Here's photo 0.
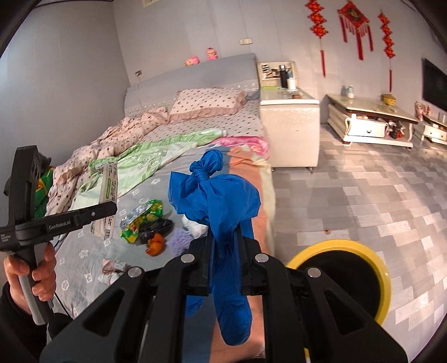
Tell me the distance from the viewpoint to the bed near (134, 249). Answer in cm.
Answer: approximately 45.4 centimeters
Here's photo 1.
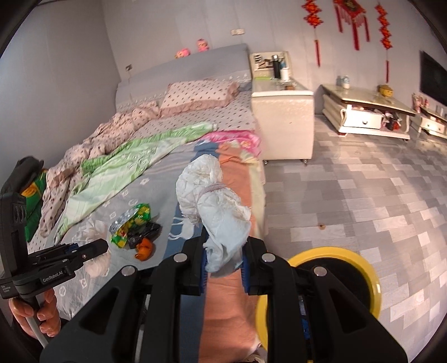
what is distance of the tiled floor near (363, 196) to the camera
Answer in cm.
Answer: approximately 94.5 centimeters
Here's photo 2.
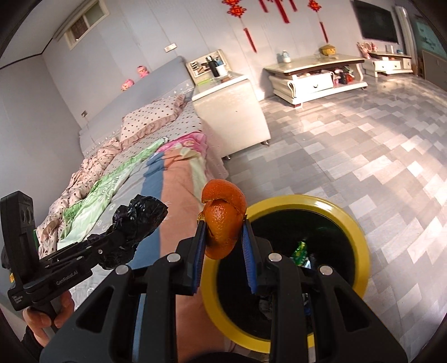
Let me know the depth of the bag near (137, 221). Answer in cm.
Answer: approximately 17.2 centimeters
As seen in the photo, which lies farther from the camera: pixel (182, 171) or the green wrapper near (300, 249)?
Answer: pixel (182, 171)
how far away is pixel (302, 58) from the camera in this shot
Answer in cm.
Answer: approximately 172.4 centimeters
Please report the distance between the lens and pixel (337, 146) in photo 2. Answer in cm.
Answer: approximately 104.7 centimeters
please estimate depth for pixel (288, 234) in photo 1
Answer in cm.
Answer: approximately 91.0 centimeters
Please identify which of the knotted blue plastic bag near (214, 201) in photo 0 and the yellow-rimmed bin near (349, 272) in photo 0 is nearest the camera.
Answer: the knotted blue plastic bag
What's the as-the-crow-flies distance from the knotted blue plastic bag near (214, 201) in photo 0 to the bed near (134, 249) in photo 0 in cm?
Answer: approximately 48.3 centimeters
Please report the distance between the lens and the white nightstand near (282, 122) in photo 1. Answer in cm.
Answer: approximately 113.5 centimeters
